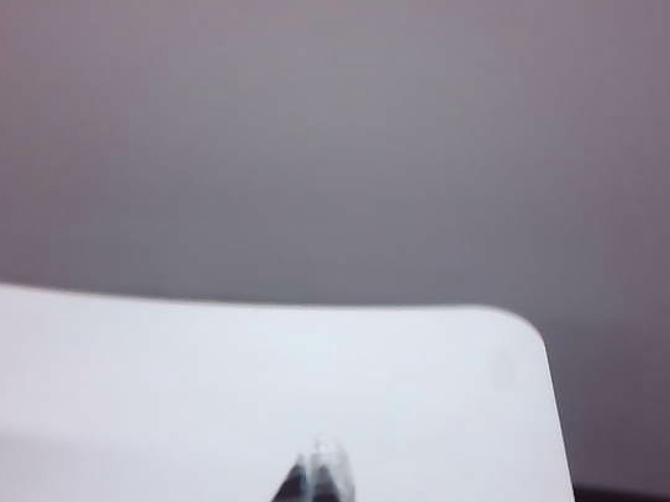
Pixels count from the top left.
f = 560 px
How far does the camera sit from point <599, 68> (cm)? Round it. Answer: 65 cm
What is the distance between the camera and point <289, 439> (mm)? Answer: 377 mm
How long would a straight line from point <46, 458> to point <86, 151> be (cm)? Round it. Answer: 59 cm
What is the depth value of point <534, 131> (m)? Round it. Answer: 0.71 m
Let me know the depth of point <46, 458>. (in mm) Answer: 370 mm
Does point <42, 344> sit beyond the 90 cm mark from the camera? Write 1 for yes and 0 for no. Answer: 0
